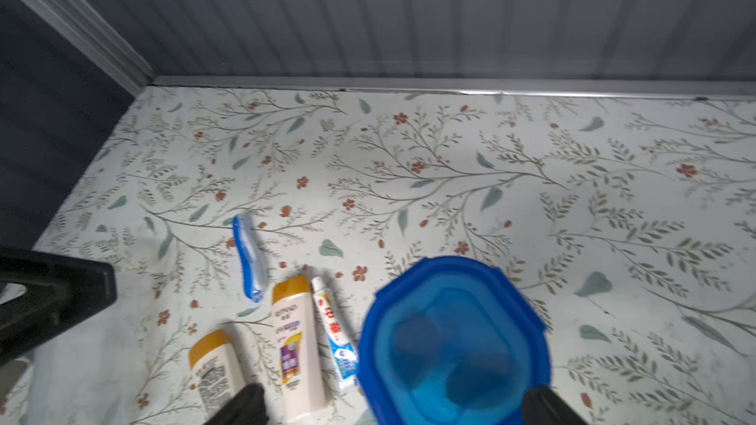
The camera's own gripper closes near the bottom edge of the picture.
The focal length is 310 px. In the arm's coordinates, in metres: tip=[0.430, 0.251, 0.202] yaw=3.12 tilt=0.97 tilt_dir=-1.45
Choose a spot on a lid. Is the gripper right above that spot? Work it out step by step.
Lid: pixel (453, 345)
Where the gripper would land: (422, 403)
Gap right in the image ≈ 0.016 m
Gap up in the image ≈ 0.022 m
Image right, in the arm's axes = (cos(yaw), sin(yaw)) = (cos(3.12), sin(3.12)) = (-1.000, 0.022)
Image up, in the arm's axes = (-sin(yaw), cos(yaw)) = (-0.022, -1.000)
Move = gap right * image right + gap up * image up = 0.016 * (-1.000, 0.022) + 0.022 * (-0.022, -1.000) = (-0.016, -0.022) m
Target = tip + move = (0.430, 0.251) + (-0.016, -0.022) = (0.414, 0.229) m
Distance to move = sqrt((-0.016)^2 + (-0.022)^2) = 0.027 m
Lined up (within 0.02 m)? 0.027 >= 0.02, so no
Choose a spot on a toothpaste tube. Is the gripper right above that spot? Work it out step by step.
Toothpaste tube: pixel (343, 356)
Where the gripper would land: (422, 403)
Gap right in the image ≈ -0.092 m
Gap up in the image ≈ 0.036 m
Image right, in the arm's axes = (cos(yaw), sin(yaw)) = (cos(3.12), sin(3.12)) = (-1.000, 0.022)
Image up, in the arm's axes = (-sin(yaw), cos(yaw)) = (-0.022, -1.000)
Move = gap right * image right + gap up * image up = -0.092 * (-1.000, 0.022) + 0.036 * (-0.022, -1.000) = (0.091, -0.038) m
Target = tip + move = (0.430, 0.251) + (0.091, -0.038) = (0.521, 0.213) m
Distance to move = sqrt(0.091^2 + (-0.038)^2) = 0.099 m
Lined up (within 0.02 m)? 0.099 >= 0.02, so no
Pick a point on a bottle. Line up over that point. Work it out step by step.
Bottle: pixel (291, 293)
Where the gripper would land: (422, 403)
Gap right in the image ≈ -0.146 m
Gap up in the image ≈ 0.090 m
Image right, in the arm's axes = (cos(yaw), sin(yaw)) = (cos(3.12), sin(3.12)) = (-1.000, 0.022)
Image up, in the arm's axes = (-sin(yaw), cos(yaw)) = (-0.022, -1.000)
Move = gap right * image right + gap up * image up = -0.146 * (-1.000, 0.022) + 0.090 * (-0.022, -1.000) = (0.144, -0.093) m
Target = tip + move = (0.430, 0.251) + (0.144, -0.093) = (0.574, 0.158) m
Distance to move = sqrt(0.144^2 + (-0.093)^2) = 0.171 m
Lined up before the move (within 0.02 m)? 0.171 >= 0.02, so no
